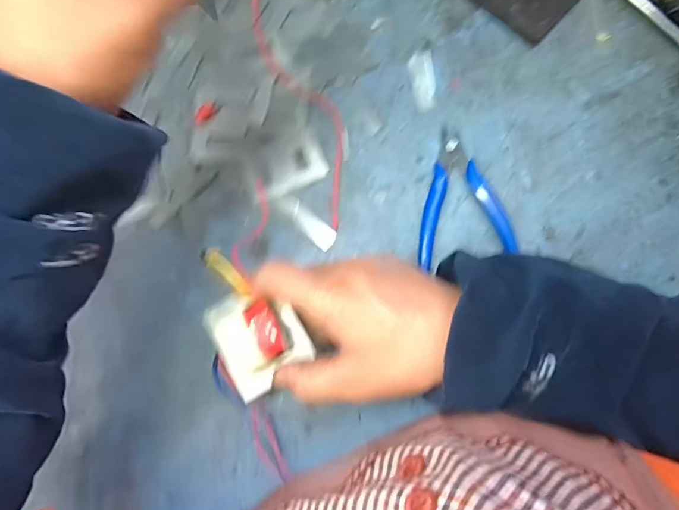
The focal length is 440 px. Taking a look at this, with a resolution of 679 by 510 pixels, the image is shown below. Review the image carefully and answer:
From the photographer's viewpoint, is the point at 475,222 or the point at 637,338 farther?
the point at 475,222

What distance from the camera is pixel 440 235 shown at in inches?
13.90

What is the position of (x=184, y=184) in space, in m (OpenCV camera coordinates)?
(-0.129, -0.061, 0.386)

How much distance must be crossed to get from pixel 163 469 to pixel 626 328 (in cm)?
34.6

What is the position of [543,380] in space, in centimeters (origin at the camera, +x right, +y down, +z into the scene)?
(12.1, 7.4, 25.3)

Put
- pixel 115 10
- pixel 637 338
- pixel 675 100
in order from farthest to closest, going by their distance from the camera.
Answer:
1. pixel 675 100
2. pixel 637 338
3. pixel 115 10

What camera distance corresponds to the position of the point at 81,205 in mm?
207

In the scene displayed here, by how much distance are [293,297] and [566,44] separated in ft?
1.040

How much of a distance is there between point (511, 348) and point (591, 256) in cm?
14.4

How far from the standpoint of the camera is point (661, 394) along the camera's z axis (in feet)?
0.817

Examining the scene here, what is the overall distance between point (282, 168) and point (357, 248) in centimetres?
9.2

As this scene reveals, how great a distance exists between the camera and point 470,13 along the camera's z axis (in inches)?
14.47

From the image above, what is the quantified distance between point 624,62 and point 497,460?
0.340 m

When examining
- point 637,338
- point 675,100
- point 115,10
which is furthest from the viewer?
point 675,100

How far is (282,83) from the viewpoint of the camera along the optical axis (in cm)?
37.7

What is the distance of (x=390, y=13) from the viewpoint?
380mm

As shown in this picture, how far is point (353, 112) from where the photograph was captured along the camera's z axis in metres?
0.370

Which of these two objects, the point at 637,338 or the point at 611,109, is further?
the point at 611,109

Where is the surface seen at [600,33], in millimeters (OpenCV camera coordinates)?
(231, -196, 351)

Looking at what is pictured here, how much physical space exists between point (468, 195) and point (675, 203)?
17.0 cm

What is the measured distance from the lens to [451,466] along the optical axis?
0.656ft

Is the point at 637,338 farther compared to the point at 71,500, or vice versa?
the point at 71,500

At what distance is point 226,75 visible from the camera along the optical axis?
39.0 cm
